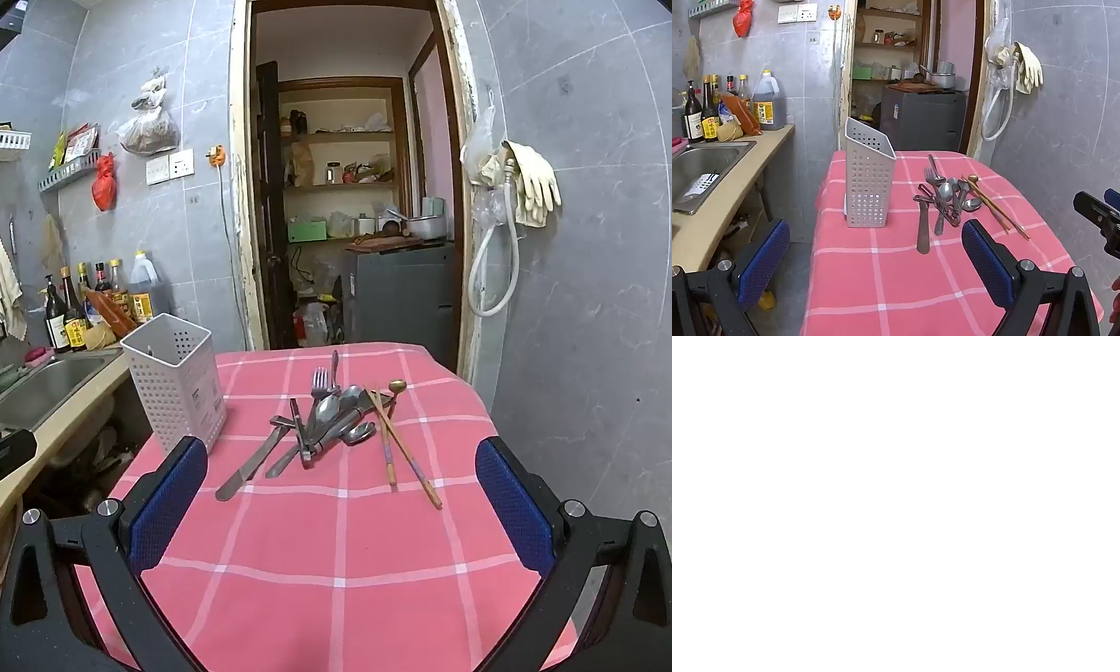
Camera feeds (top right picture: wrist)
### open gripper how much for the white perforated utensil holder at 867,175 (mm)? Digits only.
70

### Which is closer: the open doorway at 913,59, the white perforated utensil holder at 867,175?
white perforated utensil holder

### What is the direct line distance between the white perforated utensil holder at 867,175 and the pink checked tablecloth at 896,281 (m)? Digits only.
0.159

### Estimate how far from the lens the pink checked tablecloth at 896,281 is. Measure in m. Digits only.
0.247

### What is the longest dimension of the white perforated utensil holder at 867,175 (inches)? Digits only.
7.3

